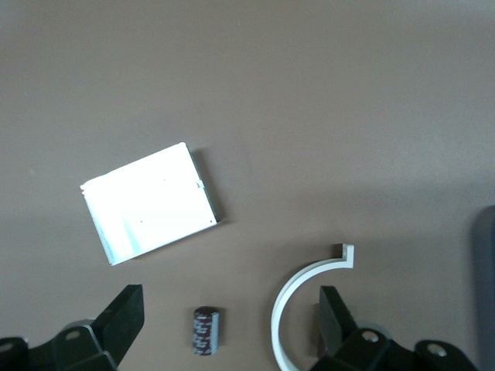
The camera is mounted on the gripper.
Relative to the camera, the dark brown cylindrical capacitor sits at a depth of 13 inches.
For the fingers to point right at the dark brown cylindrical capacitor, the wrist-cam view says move down.
